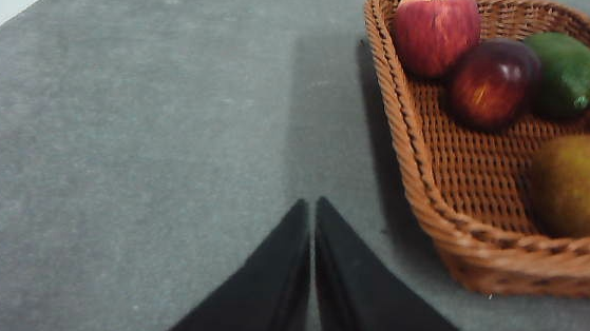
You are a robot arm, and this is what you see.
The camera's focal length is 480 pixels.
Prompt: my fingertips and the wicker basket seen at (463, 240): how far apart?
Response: 9.9 centimeters

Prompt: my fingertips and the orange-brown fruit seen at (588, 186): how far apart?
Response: 18.1 centimeters

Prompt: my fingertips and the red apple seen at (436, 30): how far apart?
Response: 26.8 centimeters

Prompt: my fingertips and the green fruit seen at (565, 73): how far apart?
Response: 28.2 centimeters

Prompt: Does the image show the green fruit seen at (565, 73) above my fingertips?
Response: yes

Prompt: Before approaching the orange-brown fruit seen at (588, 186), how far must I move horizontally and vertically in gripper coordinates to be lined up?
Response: right 13.7 centimeters, then down 5.5 centimeters

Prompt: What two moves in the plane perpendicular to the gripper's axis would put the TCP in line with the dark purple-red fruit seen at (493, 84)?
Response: right 11.8 centimeters, then down 3.3 centimeters

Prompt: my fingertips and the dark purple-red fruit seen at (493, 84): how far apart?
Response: 23.1 centimeters

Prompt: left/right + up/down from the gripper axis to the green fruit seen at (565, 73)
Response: right 17.6 centimeters, then down 3.2 centimeters

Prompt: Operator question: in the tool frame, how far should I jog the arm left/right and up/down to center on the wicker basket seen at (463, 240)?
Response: right 6.0 centimeters, then down 5.2 centimeters

